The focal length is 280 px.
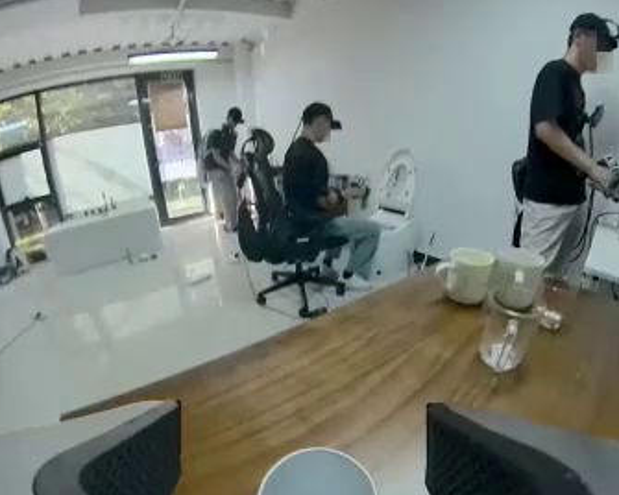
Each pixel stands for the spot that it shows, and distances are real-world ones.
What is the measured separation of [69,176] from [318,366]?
5106mm

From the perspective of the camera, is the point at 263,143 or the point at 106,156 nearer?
the point at 263,143

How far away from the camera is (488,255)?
0.505 meters

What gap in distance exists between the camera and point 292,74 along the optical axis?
10.870 feet

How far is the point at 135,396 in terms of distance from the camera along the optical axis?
0.327m

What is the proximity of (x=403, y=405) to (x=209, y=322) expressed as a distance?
5.817 ft

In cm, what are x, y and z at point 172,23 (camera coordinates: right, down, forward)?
(-173.6, -296.1, 289.3)

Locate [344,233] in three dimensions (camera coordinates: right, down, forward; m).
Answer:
(0.231, -0.093, 1.829)

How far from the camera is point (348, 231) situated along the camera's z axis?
183.2cm

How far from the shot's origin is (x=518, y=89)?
1421 mm

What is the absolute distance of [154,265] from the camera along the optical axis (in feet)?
9.596

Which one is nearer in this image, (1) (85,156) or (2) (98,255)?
(2) (98,255)

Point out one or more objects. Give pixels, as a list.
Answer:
- clear glass [503,340]

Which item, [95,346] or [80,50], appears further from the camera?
[80,50]

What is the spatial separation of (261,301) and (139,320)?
0.982m

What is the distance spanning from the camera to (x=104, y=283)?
253.6 cm

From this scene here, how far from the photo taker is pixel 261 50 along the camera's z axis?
12.428 feet

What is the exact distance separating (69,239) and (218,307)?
235.3 centimetres
